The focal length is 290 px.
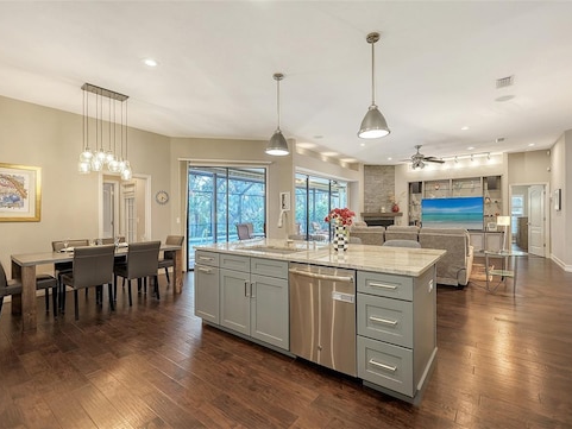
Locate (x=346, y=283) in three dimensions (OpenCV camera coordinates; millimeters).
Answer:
(473, 525, 2161)

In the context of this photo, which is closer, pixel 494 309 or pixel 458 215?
pixel 494 309

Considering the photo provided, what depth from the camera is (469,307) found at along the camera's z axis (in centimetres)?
376

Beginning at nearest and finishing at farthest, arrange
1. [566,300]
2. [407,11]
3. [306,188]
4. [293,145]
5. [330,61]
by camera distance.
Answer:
[407,11], [330,61], [566,300], [293,145], [306,188]

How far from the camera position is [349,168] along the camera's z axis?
9875 millimetres

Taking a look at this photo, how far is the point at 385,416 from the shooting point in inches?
71.2

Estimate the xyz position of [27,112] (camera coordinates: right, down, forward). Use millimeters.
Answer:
(-3991, -1598, 4865)

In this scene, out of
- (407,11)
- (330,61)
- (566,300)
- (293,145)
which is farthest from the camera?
(293,145)

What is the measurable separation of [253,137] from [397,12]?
14.9 feet

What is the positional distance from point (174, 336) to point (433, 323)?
8.55ft

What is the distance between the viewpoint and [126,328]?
11.3 feet

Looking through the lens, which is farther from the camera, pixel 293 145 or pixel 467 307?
pixel 293 145

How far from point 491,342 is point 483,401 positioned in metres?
1.08

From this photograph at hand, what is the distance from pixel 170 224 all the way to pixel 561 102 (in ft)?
24.8

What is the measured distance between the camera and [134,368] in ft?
8.40

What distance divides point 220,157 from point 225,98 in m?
2.38

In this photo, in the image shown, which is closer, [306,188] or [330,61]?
[330,61]

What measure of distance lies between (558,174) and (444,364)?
22.8 feet

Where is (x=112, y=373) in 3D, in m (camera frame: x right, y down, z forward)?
(-1.41, 1.31, 2.51)

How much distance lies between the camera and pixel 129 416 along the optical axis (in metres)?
1.98

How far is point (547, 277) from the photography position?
5.28 m

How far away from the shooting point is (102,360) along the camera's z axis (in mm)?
2727

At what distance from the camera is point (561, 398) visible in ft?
6.09
